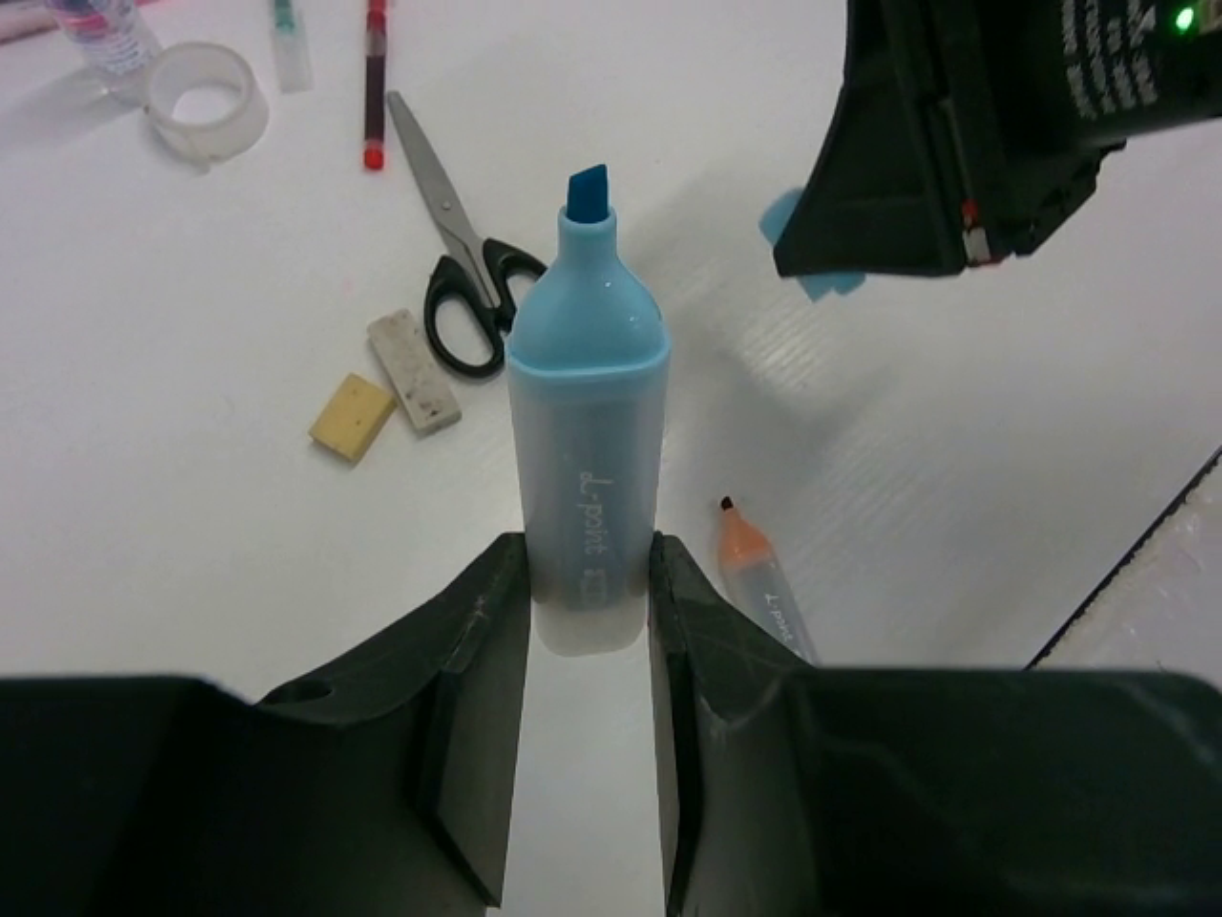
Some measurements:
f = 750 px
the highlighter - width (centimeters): 2.2
